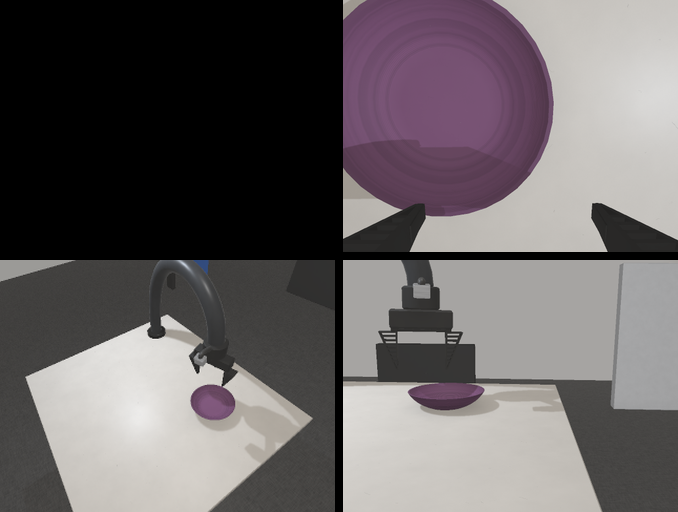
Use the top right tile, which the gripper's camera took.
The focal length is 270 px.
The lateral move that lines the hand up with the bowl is 52 mm to the left.
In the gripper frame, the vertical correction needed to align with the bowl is 54 mm up.
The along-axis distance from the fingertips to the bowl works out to 62 mm.
